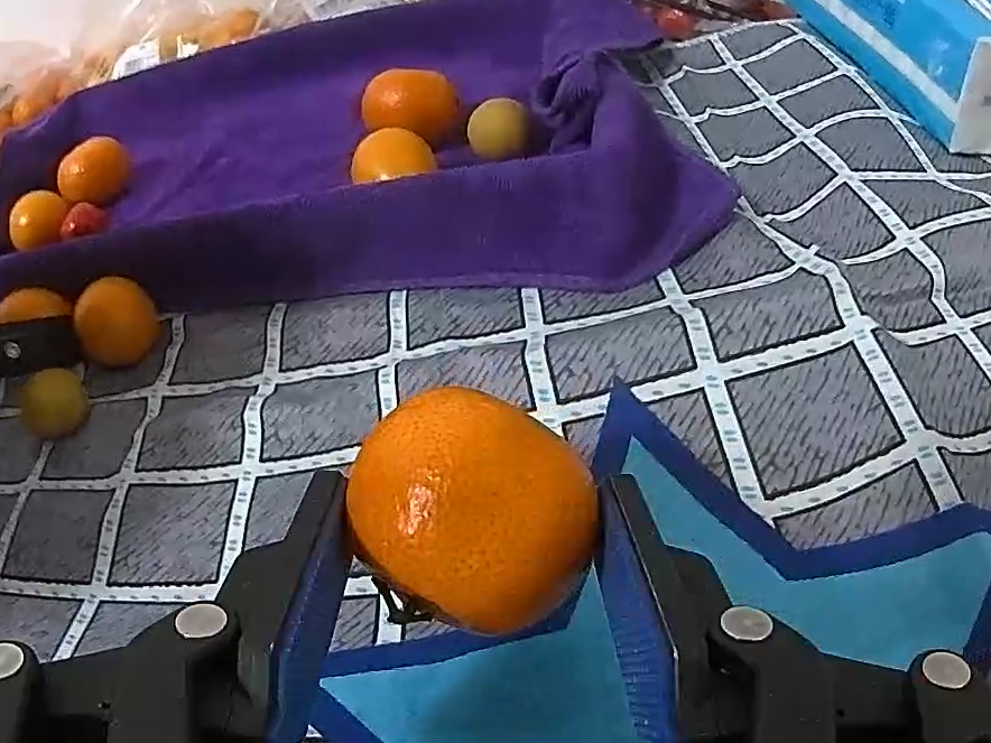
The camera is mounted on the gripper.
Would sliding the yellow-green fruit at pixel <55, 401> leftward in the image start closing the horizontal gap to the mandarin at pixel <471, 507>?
no
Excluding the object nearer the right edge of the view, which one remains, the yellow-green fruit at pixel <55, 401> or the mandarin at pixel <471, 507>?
the yellow-green fruit
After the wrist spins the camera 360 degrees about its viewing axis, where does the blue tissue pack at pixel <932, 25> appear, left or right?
right
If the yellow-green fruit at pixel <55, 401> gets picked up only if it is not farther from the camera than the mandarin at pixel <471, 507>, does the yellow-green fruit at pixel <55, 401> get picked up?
no
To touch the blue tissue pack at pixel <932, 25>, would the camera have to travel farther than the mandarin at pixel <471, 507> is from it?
yes
